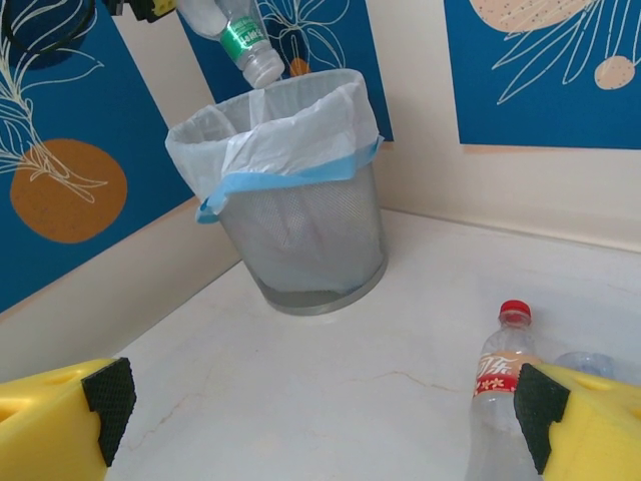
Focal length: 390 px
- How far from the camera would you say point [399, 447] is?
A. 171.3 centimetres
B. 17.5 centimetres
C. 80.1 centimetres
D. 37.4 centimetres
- D
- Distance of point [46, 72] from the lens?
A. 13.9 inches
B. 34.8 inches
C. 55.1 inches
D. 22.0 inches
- D
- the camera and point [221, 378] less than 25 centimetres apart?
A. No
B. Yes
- A
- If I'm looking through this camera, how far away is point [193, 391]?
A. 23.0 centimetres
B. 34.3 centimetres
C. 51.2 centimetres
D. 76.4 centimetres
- C
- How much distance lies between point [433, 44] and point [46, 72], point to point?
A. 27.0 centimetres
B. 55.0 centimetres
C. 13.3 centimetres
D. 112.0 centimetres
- B
